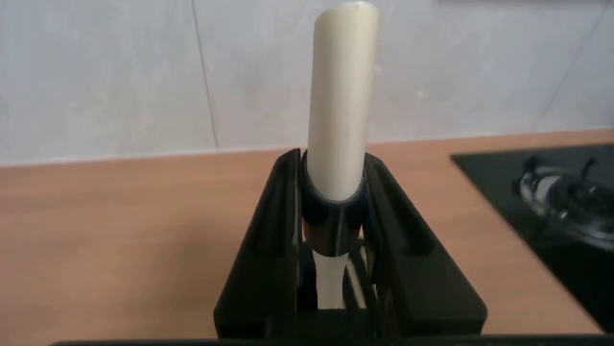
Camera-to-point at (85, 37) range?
21.0 inches

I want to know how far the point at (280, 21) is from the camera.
22.3 inches

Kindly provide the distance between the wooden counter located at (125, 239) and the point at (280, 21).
17.8 inches

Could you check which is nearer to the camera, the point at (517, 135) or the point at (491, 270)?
The point at (491, 270)

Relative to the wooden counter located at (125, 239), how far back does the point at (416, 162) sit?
8.9 inches

